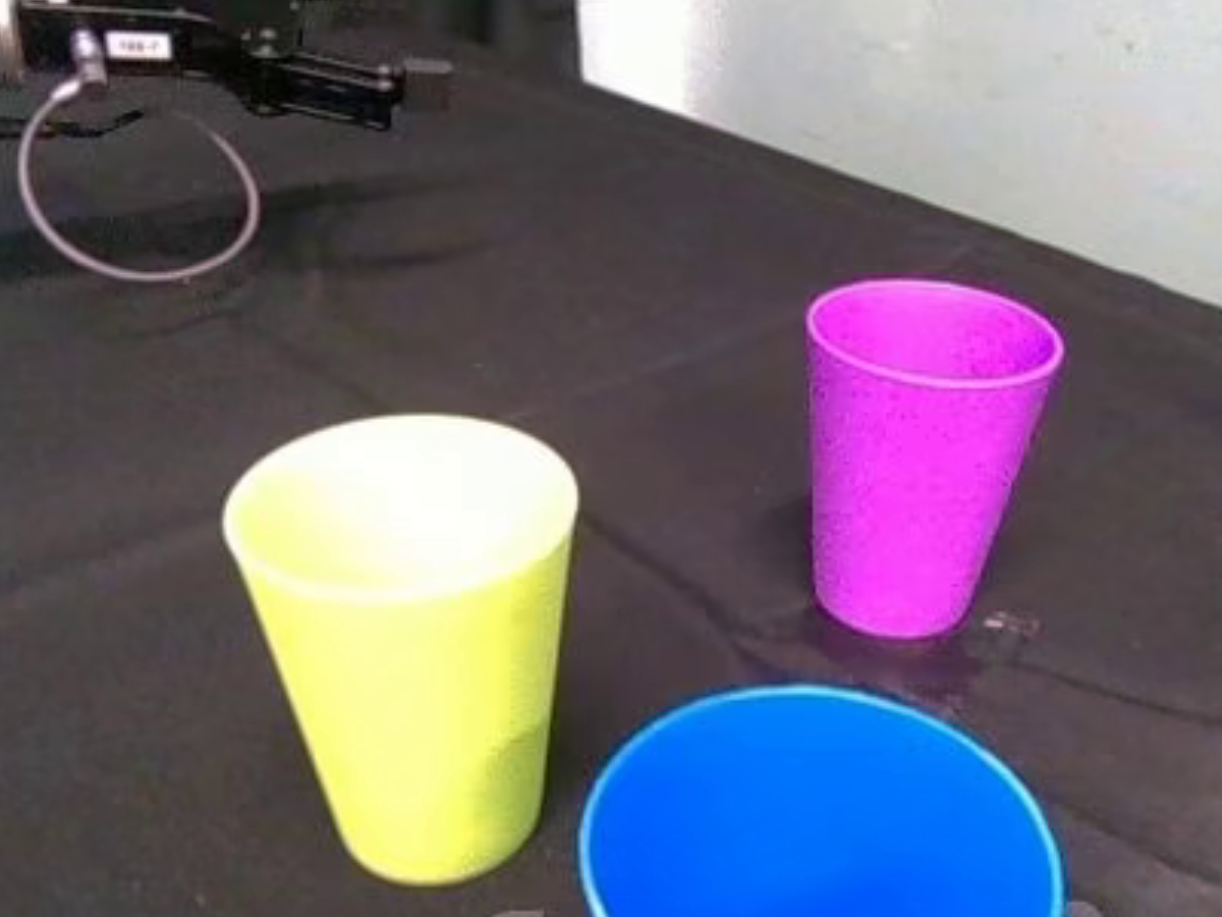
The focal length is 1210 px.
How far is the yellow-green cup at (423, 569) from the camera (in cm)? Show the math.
Physical span ≈ 9.3 cm
Edges: (365, 419), (526, 835)
Span in pixels = √((526 - 365)² + (835 - 419)²) = 446 px
Depth = focal length · physical span / span in pixels = 1210 · 9.3 / 446 = 25.2 cm
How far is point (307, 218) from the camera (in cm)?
57.1
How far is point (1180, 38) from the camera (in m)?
0.774
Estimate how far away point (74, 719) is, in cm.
28.7
